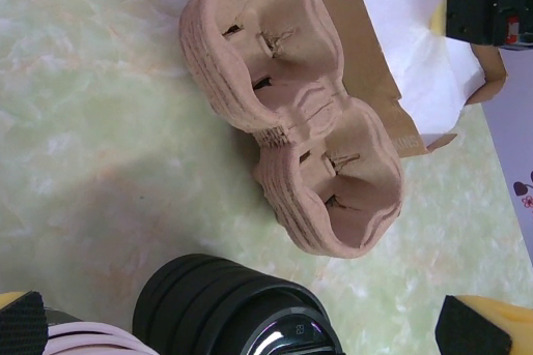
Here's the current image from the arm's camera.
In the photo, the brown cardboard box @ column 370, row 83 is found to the right of the gripper.
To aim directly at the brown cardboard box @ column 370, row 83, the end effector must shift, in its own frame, down.
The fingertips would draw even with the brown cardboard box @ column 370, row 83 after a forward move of 29.5 cm.
